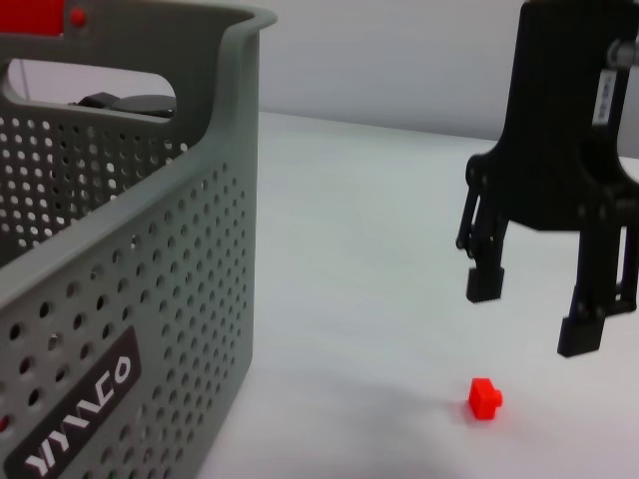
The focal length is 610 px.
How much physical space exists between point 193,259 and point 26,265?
91 millimetres

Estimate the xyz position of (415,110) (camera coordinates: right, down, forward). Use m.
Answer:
(0.134, -0.174, 0.796)

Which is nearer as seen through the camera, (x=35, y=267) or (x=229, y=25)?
(x=35, y=267)

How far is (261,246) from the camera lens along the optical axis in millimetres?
487

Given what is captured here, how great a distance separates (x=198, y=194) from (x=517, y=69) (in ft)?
0.413

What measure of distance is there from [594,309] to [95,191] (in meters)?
0.277

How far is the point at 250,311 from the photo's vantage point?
1.033 ft

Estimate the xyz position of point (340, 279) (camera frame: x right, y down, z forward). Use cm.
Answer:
(2.1, 2.7, 44.7)

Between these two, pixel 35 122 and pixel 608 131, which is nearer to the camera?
pixel 608 131

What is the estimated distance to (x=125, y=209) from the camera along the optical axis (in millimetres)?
171

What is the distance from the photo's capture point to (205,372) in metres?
0.260

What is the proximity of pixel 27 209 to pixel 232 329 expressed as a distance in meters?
0.182

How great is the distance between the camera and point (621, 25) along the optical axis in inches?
7.98

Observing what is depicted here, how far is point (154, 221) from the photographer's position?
195 mm

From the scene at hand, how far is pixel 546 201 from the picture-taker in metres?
0.232

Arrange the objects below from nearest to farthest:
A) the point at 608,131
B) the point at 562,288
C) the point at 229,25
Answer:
1. the point at 608,131
2. the point at 229,25
3. the point at 562,288

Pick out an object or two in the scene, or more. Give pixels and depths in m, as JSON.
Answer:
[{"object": "small red block", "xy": [485, 397], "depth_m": 0.319}]

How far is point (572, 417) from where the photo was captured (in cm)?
32.8
